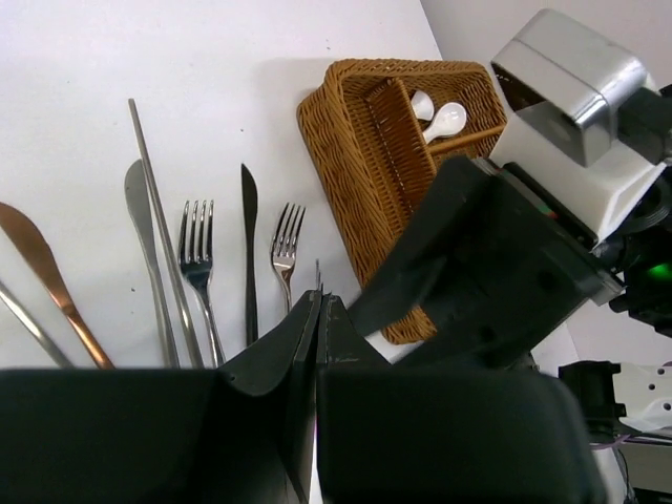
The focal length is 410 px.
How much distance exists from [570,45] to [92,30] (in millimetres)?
305

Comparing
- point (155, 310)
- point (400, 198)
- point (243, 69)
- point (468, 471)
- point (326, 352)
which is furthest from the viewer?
point (400, 198)

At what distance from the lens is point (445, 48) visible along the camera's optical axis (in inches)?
29.07

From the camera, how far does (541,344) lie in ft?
2.246

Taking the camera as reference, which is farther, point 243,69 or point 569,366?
point 569,366

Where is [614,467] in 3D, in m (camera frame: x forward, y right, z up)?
(0.783, 0.535, -0.407)

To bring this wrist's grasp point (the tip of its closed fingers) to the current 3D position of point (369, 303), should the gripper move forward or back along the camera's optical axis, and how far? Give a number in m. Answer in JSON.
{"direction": "forward", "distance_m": 0.044}

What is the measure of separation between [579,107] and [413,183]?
0.355m

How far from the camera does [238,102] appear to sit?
36.2cm

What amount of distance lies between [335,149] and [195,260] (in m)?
0.165

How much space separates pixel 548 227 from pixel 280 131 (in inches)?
11.41

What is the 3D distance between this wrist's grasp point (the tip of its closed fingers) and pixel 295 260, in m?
0.220

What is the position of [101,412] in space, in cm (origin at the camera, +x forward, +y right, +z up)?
(3.2, -1.8, -1.2)

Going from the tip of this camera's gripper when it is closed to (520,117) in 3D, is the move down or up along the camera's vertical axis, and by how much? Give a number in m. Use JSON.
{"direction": "up", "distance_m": 0.071}

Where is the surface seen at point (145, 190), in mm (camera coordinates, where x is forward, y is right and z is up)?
(287, -133, 46)

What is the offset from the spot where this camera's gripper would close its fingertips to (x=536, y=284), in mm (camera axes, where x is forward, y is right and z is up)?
(4, 81, 6)

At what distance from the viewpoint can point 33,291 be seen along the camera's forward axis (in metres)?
0.230

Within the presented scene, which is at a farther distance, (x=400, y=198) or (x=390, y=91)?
(x=400, y=198)

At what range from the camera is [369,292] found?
7.62 inches

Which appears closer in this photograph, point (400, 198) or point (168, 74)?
point (168, 74)

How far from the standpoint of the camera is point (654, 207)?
182mm

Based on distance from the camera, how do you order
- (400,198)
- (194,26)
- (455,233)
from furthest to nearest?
(400,198) → (194,26) → (455,233)

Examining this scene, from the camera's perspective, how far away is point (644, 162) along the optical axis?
0.463 ft

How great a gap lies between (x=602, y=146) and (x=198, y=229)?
0.258m

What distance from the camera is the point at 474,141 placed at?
550mm

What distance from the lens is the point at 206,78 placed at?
1.129ft

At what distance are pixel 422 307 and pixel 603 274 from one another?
102mm
